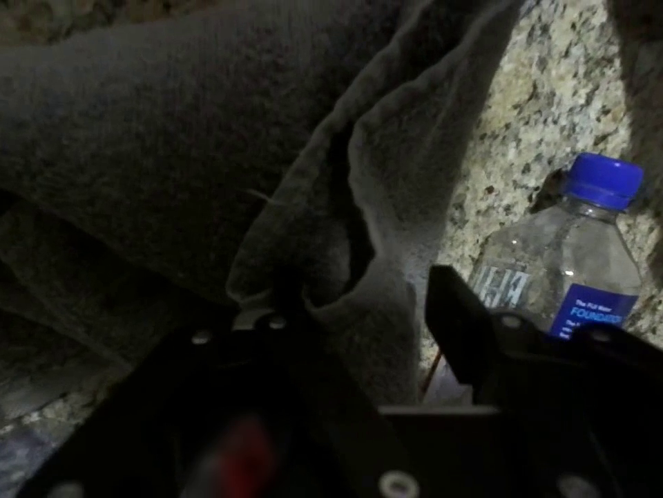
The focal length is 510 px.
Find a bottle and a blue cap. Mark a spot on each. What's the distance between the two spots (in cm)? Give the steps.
Bottle: pixel (557, 268), depth ≈ 23.9 cm
Blue cap: pixel (603, 182), depth ≈ 23.9 cm
Difference in the image plane ≈ 4.6 cm
Depth difference = 23.9 − 23.9 = 0.0 cm
Straight-line distance = √(difference in the image plane² + depth difference²) = √(4.6² + 0.0²) = 4.6 cm
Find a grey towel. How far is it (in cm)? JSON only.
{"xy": [88, 182], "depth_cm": 15.1}
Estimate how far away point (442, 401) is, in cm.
30.5
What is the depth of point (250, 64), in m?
0.156
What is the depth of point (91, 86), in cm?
14.7
